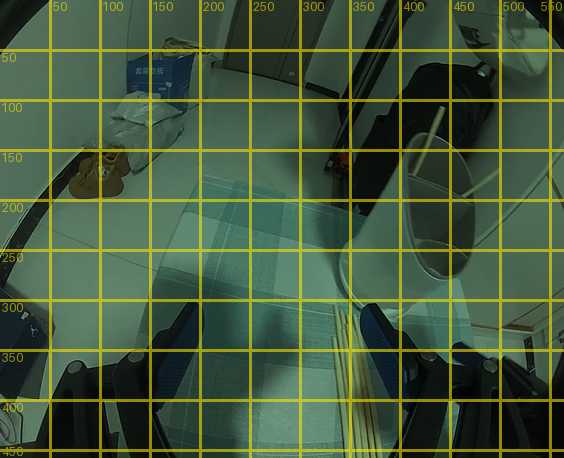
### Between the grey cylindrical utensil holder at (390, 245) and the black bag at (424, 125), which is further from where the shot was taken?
the black bag

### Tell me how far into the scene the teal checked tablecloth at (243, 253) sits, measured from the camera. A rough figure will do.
approx. 25 centimeters

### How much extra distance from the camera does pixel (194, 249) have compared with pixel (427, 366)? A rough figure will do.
approx. 18 centimeters

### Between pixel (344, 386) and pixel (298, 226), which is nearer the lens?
pixel (344, 386)

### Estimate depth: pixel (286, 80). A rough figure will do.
approx. 209 centimeters

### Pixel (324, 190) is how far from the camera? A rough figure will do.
approx. 106 centimeters

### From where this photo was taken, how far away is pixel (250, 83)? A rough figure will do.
approx. 183 centimeters

